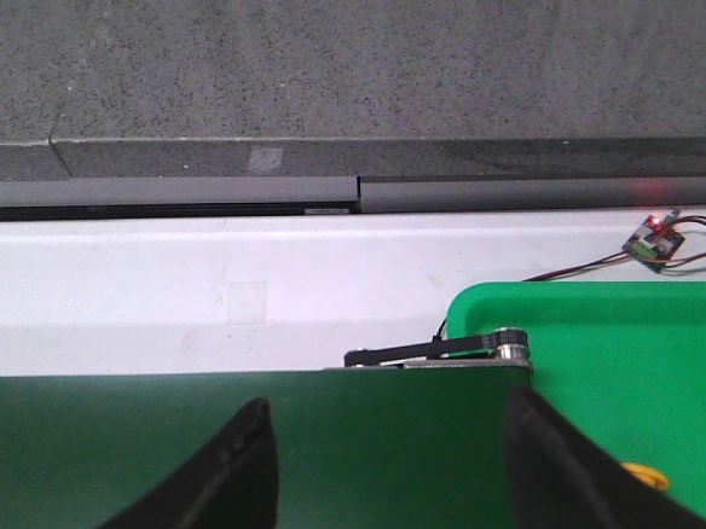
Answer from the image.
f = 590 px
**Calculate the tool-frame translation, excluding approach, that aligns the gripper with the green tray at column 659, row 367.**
Go 20 cm right and 14 cm down.

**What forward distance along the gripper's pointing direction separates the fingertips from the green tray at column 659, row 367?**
Something like 29 cm.

